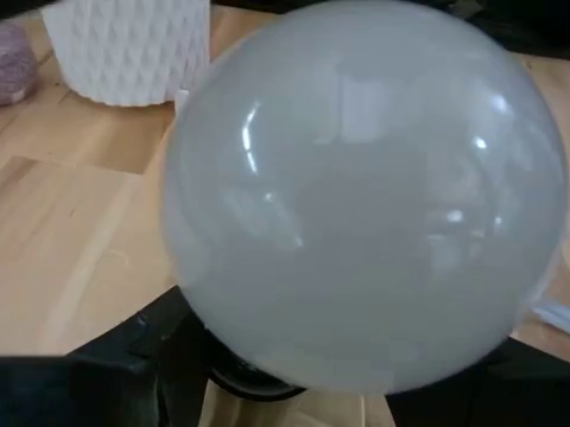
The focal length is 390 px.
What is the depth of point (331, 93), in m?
0.06
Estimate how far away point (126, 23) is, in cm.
23.6
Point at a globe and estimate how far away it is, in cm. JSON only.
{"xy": [365, 187], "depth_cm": 5.2}
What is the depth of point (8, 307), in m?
0.18
